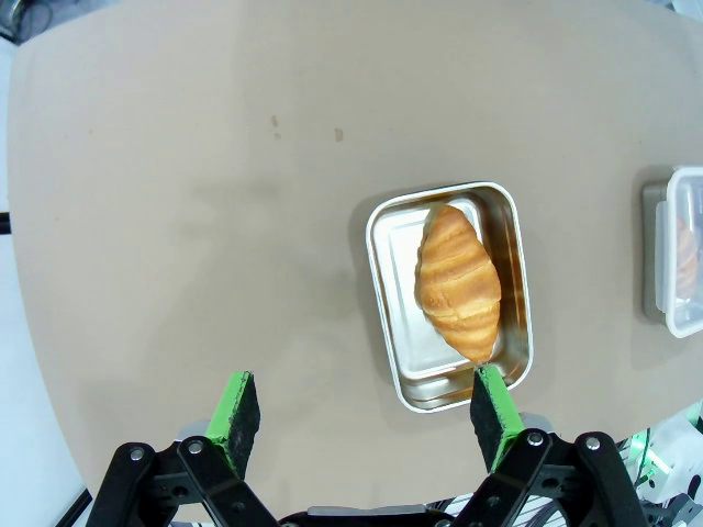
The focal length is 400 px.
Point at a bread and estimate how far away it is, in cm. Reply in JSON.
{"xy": [459, 284], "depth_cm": 32.0}
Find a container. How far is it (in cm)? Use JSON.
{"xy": [672, 205], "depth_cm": 31.0}
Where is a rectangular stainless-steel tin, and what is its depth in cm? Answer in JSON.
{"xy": [433, 378], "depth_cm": 37.7}
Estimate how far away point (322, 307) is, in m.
0.360
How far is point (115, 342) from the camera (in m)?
0.351
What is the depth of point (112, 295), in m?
0.345
